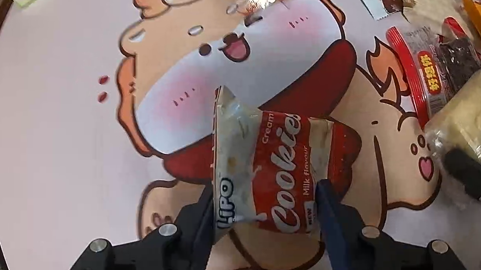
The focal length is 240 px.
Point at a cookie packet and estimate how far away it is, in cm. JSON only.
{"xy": [276, 169], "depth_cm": 10.4}
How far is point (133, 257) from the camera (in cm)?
6.3
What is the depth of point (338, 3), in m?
0.167
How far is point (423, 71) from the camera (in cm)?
14.1
